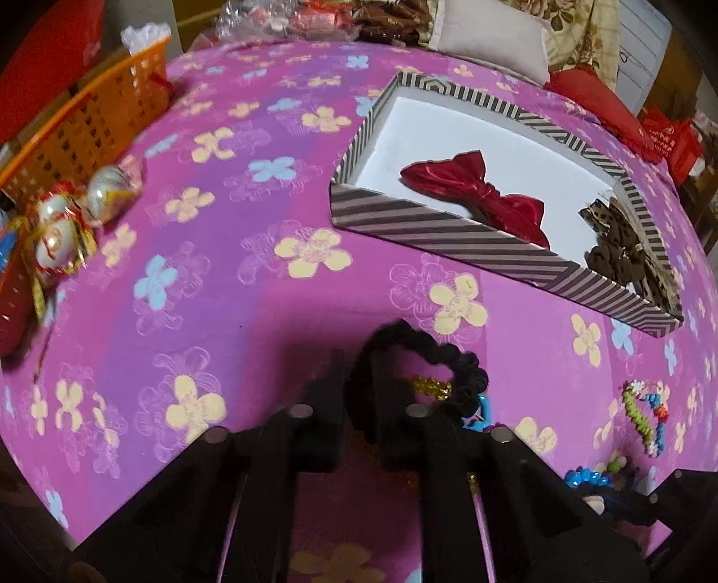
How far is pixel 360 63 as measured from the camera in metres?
0.332

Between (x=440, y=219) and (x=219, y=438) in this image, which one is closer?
(x=219, y=438)

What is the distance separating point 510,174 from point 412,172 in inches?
4.28

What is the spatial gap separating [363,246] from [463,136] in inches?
6.93

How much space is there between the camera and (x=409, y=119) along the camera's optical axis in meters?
0.236

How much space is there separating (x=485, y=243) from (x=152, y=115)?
44.0 centimetres

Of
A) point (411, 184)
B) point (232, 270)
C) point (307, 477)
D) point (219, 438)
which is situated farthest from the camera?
point (411, 184)

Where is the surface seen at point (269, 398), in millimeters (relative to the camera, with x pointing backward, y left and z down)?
(-124, 41, 51)

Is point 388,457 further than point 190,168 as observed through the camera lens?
No

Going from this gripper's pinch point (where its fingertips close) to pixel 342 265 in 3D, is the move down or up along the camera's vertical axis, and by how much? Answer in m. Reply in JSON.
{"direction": "up", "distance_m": 0.051}

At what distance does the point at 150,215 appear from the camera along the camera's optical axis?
0.573 feet

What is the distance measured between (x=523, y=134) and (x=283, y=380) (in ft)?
1.143

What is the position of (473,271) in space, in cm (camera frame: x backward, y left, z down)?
(-16.0, -7.3, -1.3)

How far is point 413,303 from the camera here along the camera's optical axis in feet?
0.489

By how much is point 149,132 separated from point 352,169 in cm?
31.3

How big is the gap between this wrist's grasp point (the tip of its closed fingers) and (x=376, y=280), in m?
0.050

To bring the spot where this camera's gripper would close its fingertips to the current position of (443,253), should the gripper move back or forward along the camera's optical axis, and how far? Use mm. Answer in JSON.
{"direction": "forward", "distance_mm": 28}

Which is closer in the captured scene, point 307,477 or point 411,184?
point 307,477

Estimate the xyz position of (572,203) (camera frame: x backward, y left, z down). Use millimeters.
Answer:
(-200, -214, -89)

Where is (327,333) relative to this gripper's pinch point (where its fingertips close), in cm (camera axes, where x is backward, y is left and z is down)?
(-0.9, 1.4, -1.4)

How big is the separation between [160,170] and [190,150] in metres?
0.035

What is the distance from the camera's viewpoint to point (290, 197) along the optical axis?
0.597 feet

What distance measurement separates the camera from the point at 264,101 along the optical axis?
260 mm

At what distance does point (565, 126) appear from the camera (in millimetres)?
306

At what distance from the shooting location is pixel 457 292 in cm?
15.3

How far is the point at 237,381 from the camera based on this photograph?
0.413ft

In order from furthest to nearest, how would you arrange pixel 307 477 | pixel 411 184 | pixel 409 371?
pixel 411 184, pixel 409 371, pixel 307 477
